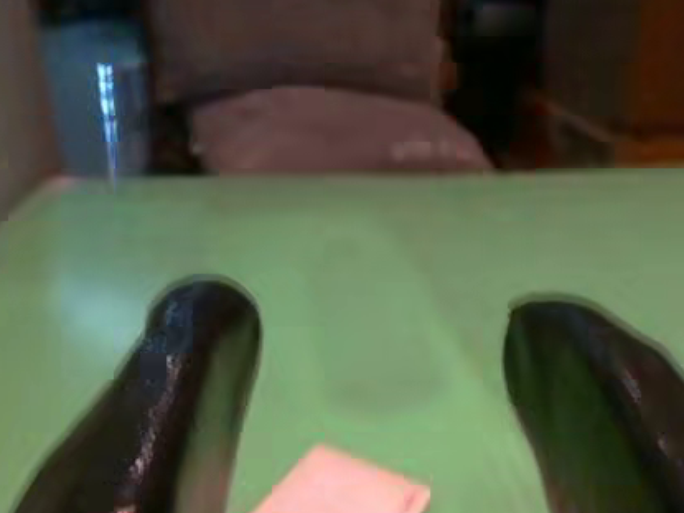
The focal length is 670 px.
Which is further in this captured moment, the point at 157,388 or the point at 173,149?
the point at 173,149

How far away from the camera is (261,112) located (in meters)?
0.893

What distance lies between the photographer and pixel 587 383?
3.09 inches

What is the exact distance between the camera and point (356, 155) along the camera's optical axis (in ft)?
2.904

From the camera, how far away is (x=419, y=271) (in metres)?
0.466

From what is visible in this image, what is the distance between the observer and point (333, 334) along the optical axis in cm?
38.9

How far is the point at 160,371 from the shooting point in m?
0.075

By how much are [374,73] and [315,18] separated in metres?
0.114

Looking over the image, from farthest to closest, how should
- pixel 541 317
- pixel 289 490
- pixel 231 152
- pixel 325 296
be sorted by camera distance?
pixel 231 152, pixel 325 296, pixel 289 490, pixel 541 317

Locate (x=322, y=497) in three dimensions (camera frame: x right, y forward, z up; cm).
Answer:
(-0.8, 26.6, -9.5)

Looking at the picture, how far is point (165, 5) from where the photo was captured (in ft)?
2.819

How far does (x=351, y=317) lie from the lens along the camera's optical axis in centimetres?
40.6

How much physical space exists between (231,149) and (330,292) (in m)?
0.491

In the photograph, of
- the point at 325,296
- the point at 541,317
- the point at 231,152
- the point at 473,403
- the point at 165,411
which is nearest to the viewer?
the point at 165,411

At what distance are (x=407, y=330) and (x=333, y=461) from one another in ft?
0.403

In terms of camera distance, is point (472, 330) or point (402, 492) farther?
point (472, 330)

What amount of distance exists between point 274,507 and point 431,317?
179mm

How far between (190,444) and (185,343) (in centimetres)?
1.5

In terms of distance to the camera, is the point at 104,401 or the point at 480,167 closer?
the point at 104,401

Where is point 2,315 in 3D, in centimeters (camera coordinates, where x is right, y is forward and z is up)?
(-20.4, 40.1, -3.6)

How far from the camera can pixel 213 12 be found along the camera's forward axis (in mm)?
860

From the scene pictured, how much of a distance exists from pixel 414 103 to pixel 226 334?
3.095ft

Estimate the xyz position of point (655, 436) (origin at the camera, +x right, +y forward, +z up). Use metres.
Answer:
(0.031, 0.068, -0.018)
